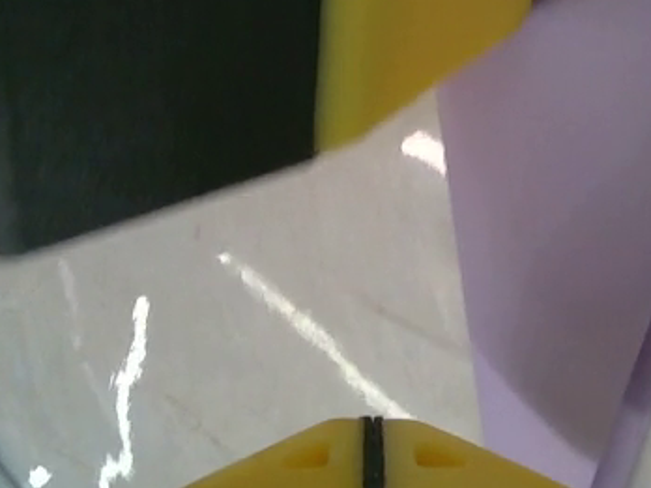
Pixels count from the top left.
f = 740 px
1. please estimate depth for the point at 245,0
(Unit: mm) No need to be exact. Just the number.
62
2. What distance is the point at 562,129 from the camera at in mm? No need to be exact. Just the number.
98
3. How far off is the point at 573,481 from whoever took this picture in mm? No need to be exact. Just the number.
115
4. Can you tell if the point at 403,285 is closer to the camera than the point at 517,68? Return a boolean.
false
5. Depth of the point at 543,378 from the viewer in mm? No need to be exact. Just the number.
113
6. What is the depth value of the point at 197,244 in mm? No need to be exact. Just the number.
161
